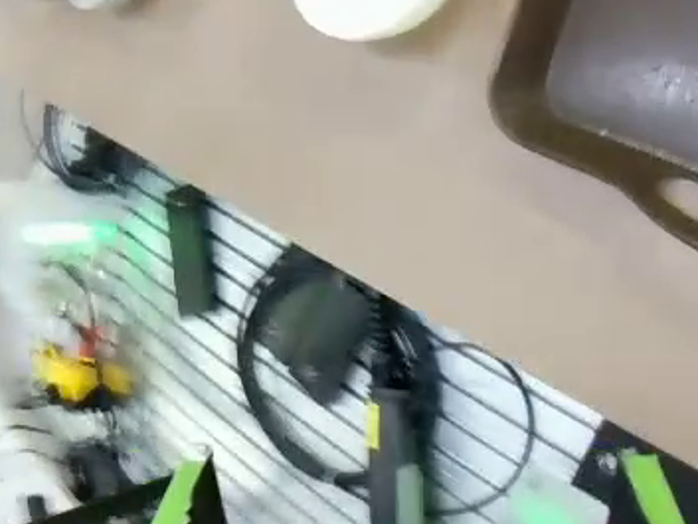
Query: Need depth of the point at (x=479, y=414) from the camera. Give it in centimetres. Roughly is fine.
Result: 57 cm
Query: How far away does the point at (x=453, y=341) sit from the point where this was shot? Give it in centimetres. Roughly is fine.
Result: 58 cm
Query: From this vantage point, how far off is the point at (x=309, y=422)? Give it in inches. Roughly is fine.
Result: 27 in
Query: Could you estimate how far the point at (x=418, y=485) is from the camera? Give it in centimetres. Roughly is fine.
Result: 57 cm
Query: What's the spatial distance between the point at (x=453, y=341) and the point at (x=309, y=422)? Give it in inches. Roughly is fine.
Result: 7 in
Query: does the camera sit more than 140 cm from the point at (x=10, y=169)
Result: yes
